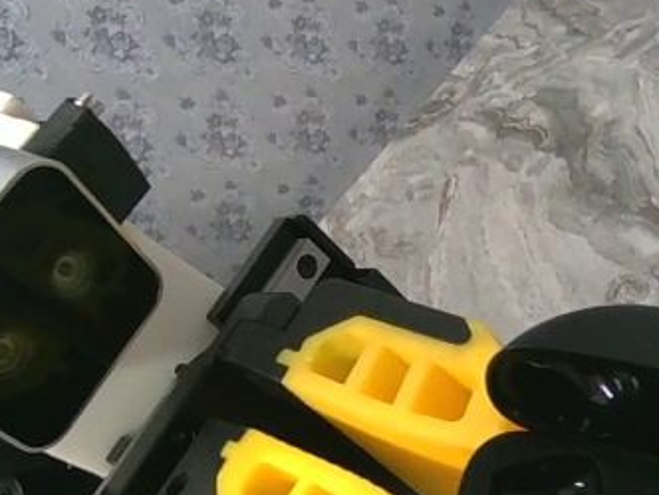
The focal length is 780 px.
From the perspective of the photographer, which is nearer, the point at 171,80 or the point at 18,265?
the point at 18,265

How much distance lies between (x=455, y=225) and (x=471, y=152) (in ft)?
0.241

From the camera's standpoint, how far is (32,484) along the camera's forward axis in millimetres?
263

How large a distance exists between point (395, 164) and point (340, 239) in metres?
0.085

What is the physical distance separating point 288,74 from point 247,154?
82mm

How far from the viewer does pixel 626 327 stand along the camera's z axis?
0.353 feet

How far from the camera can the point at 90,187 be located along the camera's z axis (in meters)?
0.158

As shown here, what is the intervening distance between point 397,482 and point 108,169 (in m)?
0.085

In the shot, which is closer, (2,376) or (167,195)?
(2,376)

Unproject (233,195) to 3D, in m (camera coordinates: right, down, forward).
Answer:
(-0.089, -0.047, 0.749)

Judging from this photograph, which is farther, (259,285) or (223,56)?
(223,56)

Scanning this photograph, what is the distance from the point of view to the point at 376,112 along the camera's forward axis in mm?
781

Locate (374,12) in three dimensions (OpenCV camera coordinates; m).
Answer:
(0.043, -0.216, 0.740)

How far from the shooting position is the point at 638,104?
1.833 ft

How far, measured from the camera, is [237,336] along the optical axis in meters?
0.167

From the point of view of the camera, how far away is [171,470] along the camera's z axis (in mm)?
161

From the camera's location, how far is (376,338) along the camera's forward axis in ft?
0.487
